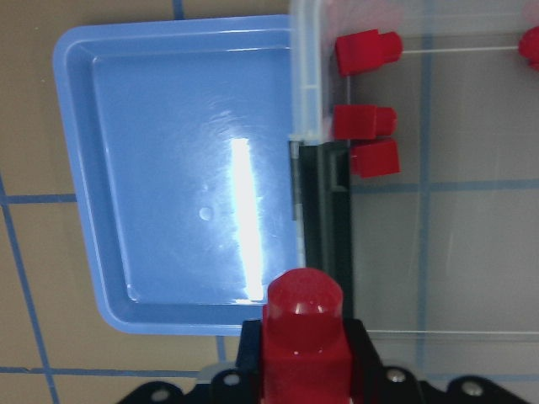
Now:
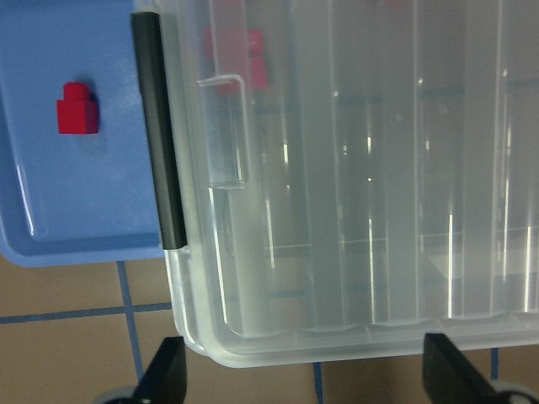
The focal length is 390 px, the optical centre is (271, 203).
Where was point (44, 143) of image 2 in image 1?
[149, 206]
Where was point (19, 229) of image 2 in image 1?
[119, 290]
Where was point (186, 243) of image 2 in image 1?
hidden
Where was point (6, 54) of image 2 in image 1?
[117, 114]
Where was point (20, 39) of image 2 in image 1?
[133, 99]
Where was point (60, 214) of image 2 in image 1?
[160, 277]
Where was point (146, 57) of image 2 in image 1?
[322, 197]
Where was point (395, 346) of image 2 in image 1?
out of view
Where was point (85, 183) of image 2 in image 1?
[188, 249]
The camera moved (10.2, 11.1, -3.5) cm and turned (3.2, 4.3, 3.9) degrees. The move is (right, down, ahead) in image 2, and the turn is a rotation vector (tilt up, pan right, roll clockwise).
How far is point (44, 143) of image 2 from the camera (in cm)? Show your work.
Match in image 1: (149, 206)
Lens distortion: small
Corrected for the turn = (149, 206) rotated by (-3.2, -4.3, -3.9) degrees = (117, 238)
Disparity in y = 238 − 143 = 95 px
Pixels from centre = 238 − 203 = 35 px
Depth = (focal length × move down − pixels from centre × move ahead) / disparity = (390 × 11.1 − 35 × (-3.5)) / 95 = (4329 − (-122.5)) / 95 = 4451.5 / 95 = 46.9 cm
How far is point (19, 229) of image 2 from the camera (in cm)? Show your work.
Match in image 1: (119, 290)
Lens distortion: small
Corrected for the turn = (119, 290) rotated by (-3.2, -4.3, -3.9) degrees = (89, 328)
Disparity in y = 328 − 229 = 99 px
Pixels from centre = 328 − 203 = 125 px
Depth = (focal length × move down − pixels from centre × move ahead) / disparity = (390 × 11.1 − 125 × (-3.5)) / 99 = (4329 − (-437.5)) / 99 = 4766.5 / 99 = 48.1 cm
